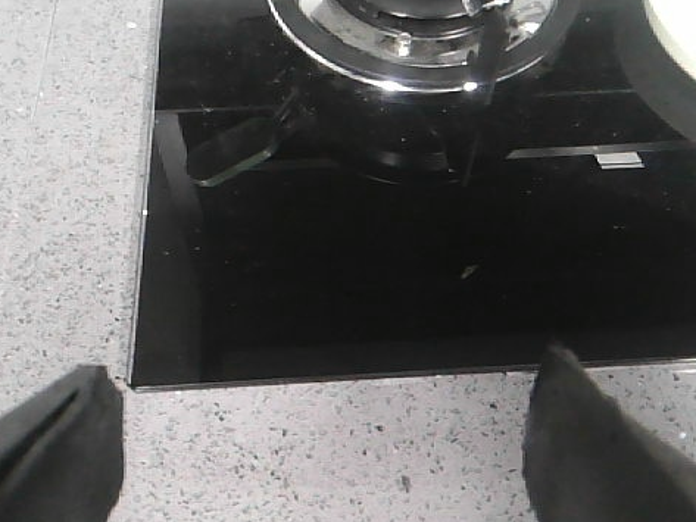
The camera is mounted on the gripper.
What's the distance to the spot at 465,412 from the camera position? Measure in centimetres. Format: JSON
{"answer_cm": 29.7}

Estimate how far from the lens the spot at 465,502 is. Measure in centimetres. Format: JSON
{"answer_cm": 27.8}

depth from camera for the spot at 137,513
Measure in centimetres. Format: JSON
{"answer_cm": 27.3}

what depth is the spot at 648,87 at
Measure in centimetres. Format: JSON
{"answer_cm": 38.5}

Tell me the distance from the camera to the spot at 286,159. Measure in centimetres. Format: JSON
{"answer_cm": 35.7}

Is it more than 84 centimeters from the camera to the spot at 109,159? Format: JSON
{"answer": false}

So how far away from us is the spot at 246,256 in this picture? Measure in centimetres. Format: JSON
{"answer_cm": 32.9}

